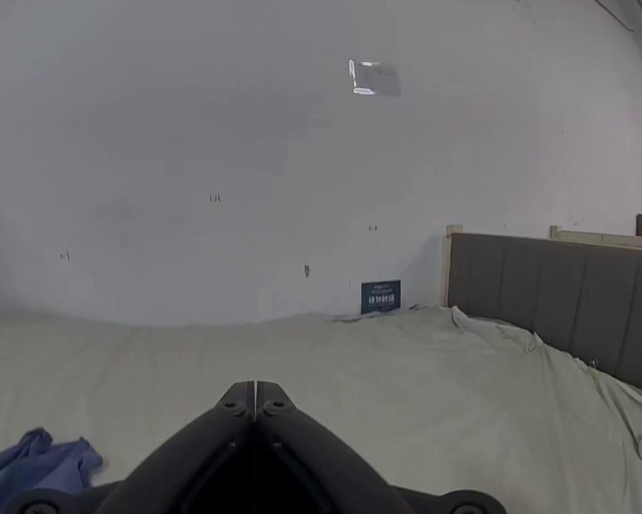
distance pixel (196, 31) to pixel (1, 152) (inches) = 41
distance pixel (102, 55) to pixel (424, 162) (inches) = 57
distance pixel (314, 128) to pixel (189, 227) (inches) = 24
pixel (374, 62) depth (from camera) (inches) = 46
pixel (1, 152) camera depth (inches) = 32
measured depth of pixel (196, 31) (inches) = 39
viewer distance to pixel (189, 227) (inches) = 42
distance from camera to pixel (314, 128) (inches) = 45
